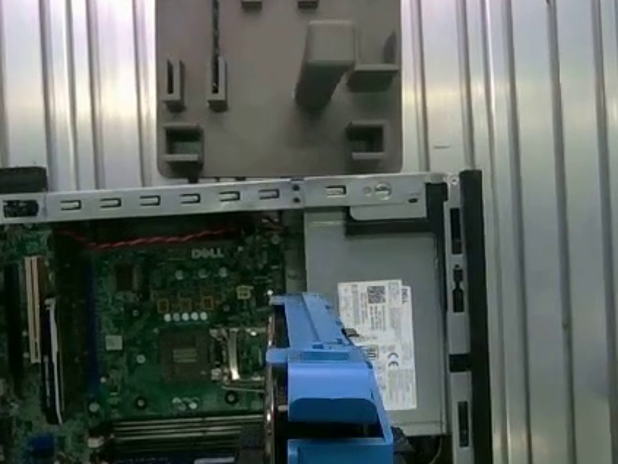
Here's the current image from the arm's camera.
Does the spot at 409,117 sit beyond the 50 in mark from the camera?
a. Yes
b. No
b

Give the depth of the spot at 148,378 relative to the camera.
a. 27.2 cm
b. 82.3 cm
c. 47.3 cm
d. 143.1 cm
c

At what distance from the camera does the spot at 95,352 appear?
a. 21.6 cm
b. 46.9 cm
b

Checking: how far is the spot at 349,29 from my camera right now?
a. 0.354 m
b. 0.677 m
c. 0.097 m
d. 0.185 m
a

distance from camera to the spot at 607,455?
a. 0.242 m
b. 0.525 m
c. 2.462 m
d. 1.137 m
b

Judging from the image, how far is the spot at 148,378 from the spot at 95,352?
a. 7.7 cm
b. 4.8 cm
b

